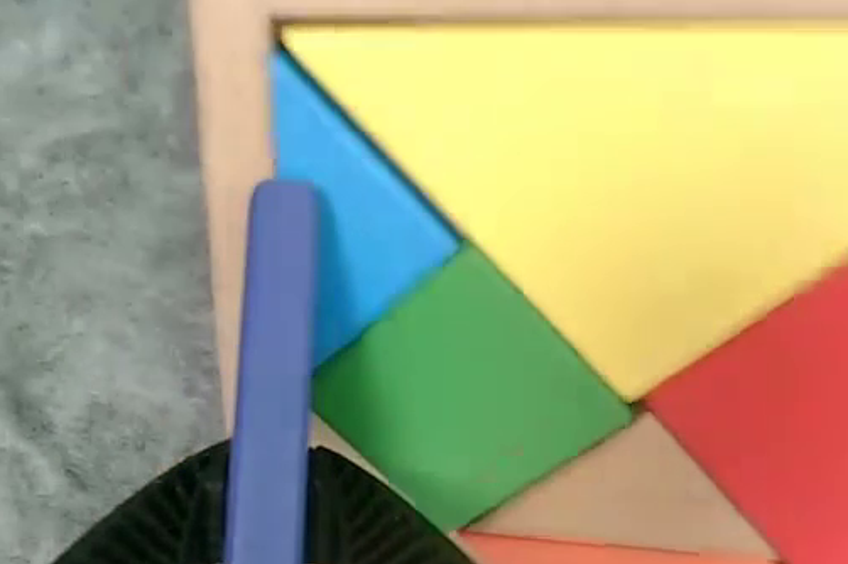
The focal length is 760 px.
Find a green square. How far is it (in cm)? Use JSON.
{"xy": [460, 394], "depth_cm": 11.7}
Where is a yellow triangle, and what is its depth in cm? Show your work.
Position in the image: (651, 178)
Edges: (565, 26), (565, 335)
Apparent span = 335 − 26 = 309 px
True span ≈ 4.2 cm
Depth = focal length × true span ÷ apparent span = 760 × 4.2 ÷ 309 = 10.3 cm
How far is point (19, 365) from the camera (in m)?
0.137
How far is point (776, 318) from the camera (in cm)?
10.6
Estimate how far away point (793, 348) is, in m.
0.108
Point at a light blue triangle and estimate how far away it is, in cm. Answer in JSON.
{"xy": [384, 238], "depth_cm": 10.8}
